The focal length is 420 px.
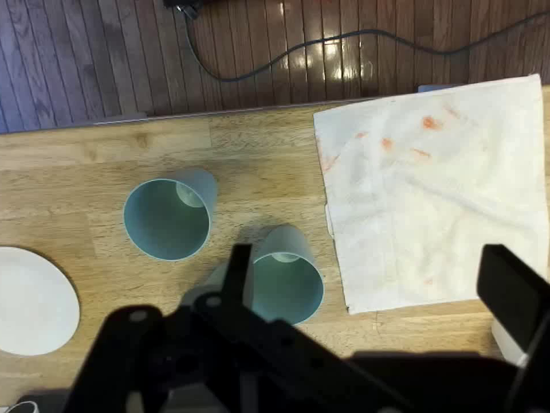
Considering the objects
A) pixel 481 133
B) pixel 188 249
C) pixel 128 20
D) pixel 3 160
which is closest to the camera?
pixel 188 249

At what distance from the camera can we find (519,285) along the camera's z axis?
0.426 feet

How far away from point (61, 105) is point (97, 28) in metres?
0.29

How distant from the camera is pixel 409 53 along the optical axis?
135.1 centimetres

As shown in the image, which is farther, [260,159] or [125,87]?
[125,87]

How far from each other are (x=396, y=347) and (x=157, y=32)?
48.14 inches

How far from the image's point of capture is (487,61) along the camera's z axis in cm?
134.7

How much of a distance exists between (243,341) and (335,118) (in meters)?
0.45

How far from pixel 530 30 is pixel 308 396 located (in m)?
1.58

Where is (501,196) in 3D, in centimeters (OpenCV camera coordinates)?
(28.7, -1.3, 52.3)

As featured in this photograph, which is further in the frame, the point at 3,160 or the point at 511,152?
the point at 3,160

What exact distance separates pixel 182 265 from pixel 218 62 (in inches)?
38.73

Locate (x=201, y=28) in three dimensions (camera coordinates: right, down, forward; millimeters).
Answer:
(-236, -572, 1364)

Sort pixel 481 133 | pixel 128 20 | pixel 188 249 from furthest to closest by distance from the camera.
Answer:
pixel 128 20
pixel 481 133
pixel 188 249

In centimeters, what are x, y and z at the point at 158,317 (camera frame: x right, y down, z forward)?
(-3.0, 2.8, 10.8)

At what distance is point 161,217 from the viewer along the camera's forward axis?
0.50m

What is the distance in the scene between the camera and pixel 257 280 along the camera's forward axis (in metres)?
0.53

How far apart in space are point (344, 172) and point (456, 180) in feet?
0.46

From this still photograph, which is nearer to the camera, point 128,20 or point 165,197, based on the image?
point 165,197

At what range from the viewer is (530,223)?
20.92 inches

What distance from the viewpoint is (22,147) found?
0.55 m

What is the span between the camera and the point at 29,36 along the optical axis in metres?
1.42

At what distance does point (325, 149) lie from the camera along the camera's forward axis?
20.55 inches
